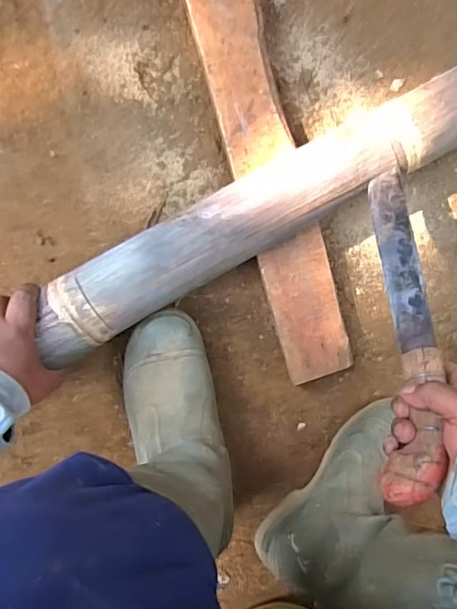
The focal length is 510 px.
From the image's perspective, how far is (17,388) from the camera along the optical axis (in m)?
0.507

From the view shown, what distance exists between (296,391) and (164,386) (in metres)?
0.181

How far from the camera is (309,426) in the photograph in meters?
0.668

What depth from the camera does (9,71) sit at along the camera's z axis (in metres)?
0.625

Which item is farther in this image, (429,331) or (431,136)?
(431,136)

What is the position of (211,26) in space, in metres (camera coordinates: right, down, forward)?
(-0.016, -0.328, 0.608)

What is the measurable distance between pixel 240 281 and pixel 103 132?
0.246m

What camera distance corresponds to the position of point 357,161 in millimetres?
535

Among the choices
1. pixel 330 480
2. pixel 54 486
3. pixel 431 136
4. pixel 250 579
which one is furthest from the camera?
pixel 250 579

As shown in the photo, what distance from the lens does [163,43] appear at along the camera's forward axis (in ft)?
2.103

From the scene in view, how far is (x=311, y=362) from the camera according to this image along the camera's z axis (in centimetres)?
62.5

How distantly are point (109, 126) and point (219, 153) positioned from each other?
0.446ft

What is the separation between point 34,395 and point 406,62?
61.4cm

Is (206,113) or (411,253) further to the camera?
(206,113)

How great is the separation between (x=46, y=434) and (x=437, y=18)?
0.739m

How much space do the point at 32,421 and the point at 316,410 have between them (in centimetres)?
35.6

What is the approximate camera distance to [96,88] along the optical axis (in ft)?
2.083

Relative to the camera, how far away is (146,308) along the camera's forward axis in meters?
0.562

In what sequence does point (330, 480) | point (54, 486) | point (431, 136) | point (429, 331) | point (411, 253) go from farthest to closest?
point (330, 480) > point (431, 136) > point (411, 253) > point (429, 331) > point (54, 486)

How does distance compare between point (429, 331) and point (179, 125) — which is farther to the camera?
point (179, 125)

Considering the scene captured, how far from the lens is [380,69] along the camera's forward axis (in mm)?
660

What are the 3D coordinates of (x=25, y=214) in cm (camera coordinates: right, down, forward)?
(-23.6, -10.6, 62.8)

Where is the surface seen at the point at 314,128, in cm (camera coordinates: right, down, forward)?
(11.4, -22.7, 65.0)
